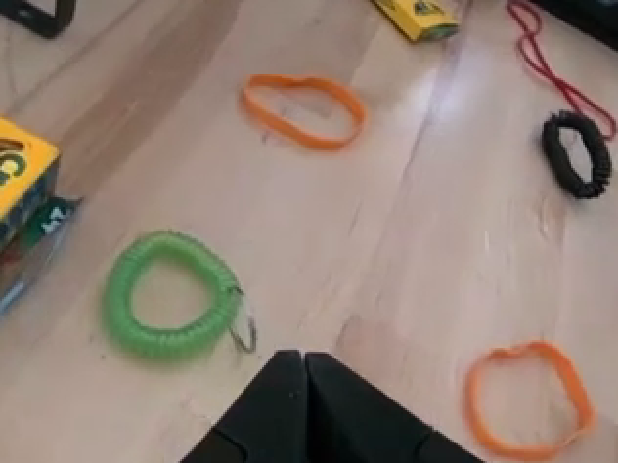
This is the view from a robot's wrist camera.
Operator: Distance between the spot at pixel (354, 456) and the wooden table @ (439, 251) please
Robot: 24.0 centimetres
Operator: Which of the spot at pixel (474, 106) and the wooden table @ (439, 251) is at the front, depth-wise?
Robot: the wooden table @ (439, 251)
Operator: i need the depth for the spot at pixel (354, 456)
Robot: 6.9 centimetres
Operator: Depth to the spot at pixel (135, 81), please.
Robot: 29.2 centimetres
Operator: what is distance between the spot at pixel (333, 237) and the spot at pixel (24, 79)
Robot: 14.9 centimetres
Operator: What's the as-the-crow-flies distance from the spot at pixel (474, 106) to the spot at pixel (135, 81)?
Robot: 20.5 centimetres
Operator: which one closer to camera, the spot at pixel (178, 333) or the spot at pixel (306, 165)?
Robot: the spot at pixel (178, 333)
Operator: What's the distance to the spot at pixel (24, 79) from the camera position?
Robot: 26.5 centimetres
